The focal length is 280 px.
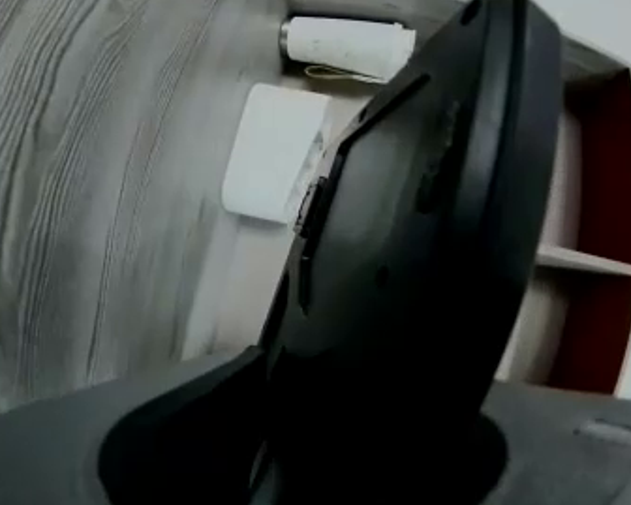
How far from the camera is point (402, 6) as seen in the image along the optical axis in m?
0.297

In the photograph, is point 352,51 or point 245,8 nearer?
point 245,8

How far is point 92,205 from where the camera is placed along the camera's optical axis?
0.150 m

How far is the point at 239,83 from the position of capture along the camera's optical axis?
28.6 centimetres

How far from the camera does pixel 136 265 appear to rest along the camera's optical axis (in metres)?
0.209

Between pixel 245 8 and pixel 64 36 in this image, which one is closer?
pixel 64 36

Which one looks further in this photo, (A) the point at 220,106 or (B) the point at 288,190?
(B) the point at 288,190

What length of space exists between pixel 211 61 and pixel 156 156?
0.365 ft

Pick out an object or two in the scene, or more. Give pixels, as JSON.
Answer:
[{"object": "keyboard", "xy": [425, 282]}]

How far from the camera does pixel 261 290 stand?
16.34 inches

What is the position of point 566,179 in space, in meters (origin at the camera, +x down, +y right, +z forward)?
(-0.107, 0.413, 0.370)

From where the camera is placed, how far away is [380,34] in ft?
1.051

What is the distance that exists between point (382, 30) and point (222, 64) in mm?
237

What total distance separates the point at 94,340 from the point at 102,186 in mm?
116

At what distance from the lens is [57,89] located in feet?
0.323

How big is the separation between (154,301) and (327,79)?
1.316ft

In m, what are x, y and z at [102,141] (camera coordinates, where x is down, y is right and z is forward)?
(-0.066, -0.133, 0.141)

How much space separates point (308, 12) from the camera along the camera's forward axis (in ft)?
1.109
